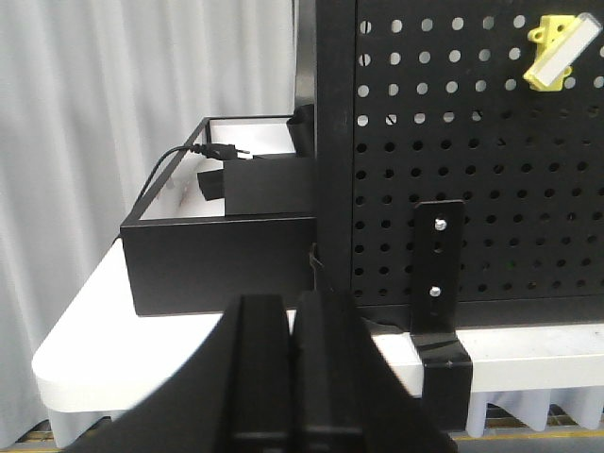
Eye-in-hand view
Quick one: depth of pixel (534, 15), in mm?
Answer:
Pixel (534, 15) sits about 242 mm away.
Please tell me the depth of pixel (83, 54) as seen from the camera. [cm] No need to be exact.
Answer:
Roughly 95 cm from the viewpoint.
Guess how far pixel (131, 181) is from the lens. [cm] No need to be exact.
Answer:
Approximately 104 cm.
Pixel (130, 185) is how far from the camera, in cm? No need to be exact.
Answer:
Roughly 104 cm.
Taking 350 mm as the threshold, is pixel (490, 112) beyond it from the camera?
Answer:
No
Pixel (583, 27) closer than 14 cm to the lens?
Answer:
No
